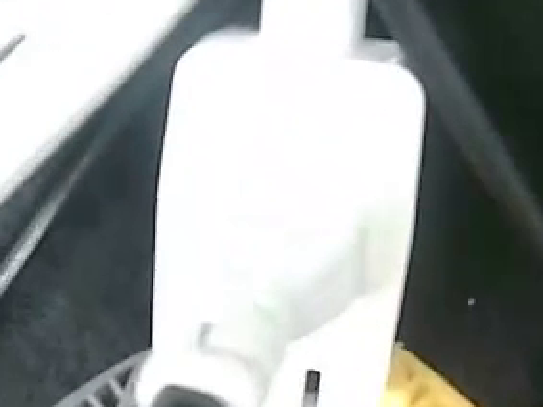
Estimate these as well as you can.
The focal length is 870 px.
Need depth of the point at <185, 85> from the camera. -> About 9.3 cm
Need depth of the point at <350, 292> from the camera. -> About 9.4 cm
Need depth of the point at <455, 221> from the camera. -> About 12.0 cm
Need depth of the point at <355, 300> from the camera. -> About 9.6 cm
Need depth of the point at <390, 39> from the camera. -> About 10.9 cm
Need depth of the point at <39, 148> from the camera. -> About 9.5 cm
